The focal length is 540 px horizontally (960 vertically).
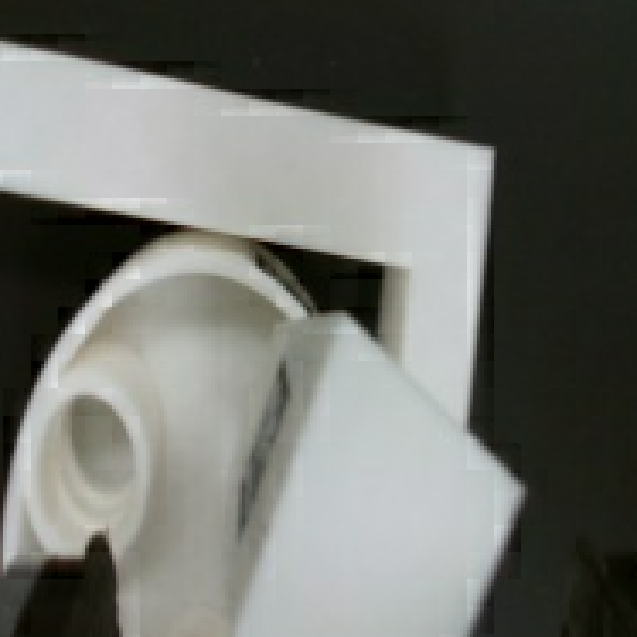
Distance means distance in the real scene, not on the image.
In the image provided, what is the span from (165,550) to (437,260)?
0.096m

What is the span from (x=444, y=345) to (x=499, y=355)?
0.042 metres

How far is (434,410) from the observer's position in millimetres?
82

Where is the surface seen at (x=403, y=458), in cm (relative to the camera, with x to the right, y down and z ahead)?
(1.3, 1.2, 8.2)

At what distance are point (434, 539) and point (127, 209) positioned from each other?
88 millimetres

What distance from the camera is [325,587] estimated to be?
0.083 meters

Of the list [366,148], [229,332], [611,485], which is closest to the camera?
[366,148]

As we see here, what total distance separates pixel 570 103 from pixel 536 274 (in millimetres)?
32

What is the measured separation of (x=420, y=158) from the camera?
0.139 meters

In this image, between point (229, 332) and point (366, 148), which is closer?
point (366, 148)

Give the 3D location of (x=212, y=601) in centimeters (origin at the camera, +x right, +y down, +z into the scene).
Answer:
(-3.3, 5.0, 16.9)

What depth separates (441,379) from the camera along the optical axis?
147 millimetres

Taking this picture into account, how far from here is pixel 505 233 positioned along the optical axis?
0.174 m

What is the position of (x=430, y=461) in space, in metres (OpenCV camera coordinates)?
(0.017, 0.012, 0.082)

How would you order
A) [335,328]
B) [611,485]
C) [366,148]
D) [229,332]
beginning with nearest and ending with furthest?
[335,328] → [366,148] → [229,332] → [611,485]

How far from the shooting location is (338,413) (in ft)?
0.263

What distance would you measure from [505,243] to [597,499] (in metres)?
0.062

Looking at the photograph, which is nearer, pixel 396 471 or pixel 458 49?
pixel 396 471

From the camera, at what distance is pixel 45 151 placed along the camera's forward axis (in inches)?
5.03

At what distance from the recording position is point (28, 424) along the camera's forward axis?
13.6 centimetres

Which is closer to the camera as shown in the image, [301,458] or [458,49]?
[301,458]

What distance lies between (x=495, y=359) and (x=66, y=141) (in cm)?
13.3

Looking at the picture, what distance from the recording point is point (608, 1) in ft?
0.556
